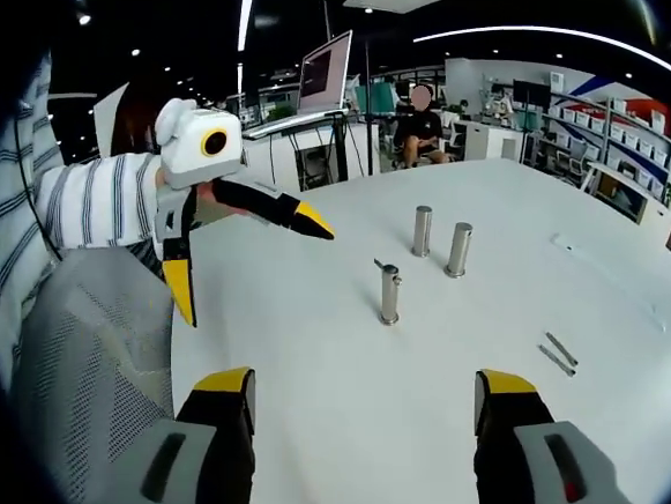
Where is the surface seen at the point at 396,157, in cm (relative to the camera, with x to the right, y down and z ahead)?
(57.6, -91.6, 218.7)

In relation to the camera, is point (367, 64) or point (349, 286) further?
point (367, 64)

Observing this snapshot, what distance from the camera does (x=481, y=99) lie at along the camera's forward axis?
384.8 centimetres

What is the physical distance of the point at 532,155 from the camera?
11.094 ft

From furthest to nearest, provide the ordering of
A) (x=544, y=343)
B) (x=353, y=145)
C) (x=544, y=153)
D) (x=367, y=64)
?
(x=544, y=153) → (x=353, y=145) → (x=367, y=64) → (x=544, y=343)

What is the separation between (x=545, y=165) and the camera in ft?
10.473

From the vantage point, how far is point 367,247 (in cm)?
33.6

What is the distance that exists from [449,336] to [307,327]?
0.137 meters

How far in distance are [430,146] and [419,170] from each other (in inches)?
69.31

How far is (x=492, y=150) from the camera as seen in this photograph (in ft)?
8.732

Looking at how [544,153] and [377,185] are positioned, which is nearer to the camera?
[377,185]

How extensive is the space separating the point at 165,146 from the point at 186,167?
3.9cm

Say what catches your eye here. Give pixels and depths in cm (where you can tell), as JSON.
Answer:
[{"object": "person", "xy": [420, 126], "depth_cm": 206.3}, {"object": "loose cotter pins", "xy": [564, 343]}]

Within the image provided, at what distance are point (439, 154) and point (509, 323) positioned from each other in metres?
2.288

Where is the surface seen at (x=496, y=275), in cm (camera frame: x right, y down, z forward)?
(19.8, 2.7, 25.5)

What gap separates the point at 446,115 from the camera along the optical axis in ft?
9.819

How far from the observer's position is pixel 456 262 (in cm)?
25.5

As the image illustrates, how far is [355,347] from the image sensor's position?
8.09 inches
